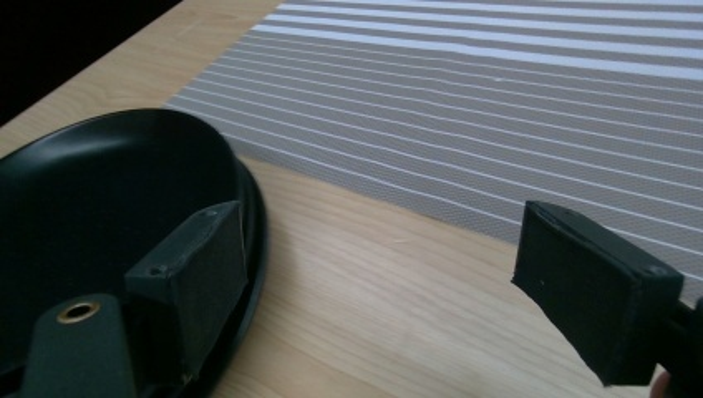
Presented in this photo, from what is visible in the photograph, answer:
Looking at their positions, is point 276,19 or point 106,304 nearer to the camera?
point 106,304

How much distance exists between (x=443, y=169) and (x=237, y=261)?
154mm

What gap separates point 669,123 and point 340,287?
0.205 meters

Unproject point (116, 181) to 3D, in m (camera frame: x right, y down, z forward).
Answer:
(-0.152, -0.011, 0.233)

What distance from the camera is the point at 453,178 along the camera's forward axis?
0.209 meters

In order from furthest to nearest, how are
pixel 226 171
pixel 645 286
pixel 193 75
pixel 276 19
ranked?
pixel 276 19, pixel 193 75, pixel 226 171, pixel 645 286

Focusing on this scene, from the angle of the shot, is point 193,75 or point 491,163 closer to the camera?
point 491,163

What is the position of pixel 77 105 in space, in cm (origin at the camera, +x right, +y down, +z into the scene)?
(-27.6, -9.4, 36.0)

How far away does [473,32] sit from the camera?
0.972 feet

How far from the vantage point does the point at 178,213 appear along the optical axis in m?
0.214

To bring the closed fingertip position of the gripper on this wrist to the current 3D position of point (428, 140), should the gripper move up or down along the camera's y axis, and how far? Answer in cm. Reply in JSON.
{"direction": "up", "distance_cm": 4.4}

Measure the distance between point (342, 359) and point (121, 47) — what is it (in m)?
0.458

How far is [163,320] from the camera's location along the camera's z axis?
0.064m

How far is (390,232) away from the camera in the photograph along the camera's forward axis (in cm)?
19.6

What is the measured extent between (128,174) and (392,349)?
0.198 meters

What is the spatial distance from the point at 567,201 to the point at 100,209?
27.4cm

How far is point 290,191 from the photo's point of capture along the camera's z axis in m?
0.229

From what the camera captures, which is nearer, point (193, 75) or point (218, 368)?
point (218, 368)

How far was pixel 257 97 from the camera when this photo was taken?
30.1 centimetres

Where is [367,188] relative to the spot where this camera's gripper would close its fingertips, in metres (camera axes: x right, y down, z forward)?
(0.001, -0.013, 0.106)

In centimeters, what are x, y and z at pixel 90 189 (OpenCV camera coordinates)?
(-17.0, -0.6, 23.3)

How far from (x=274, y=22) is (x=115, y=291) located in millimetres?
307

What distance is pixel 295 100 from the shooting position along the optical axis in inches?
11.30

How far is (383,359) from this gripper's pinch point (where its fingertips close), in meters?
0.078

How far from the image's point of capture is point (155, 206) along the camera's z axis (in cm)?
22.0

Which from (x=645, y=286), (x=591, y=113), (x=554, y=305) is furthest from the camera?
(x=591, y=113)

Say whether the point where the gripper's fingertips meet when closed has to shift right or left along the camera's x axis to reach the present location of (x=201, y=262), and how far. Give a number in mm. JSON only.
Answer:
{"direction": "left", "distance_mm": 39}
